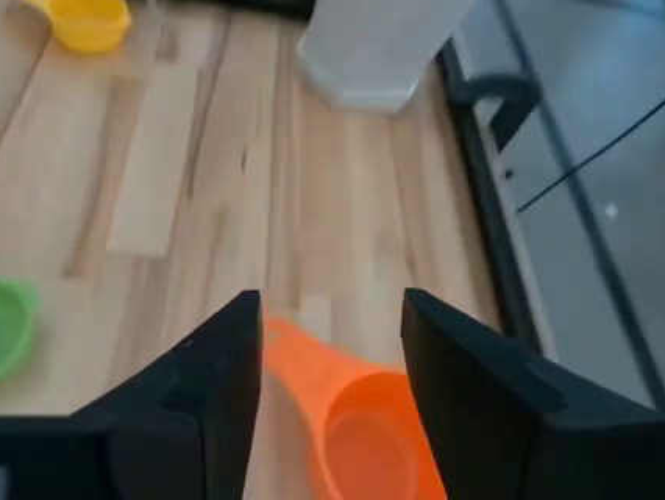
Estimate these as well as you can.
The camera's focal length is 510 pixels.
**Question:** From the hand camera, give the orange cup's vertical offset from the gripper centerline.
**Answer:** 186 mm down

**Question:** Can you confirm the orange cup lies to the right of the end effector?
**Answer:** yes

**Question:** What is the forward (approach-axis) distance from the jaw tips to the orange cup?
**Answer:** 138 mm

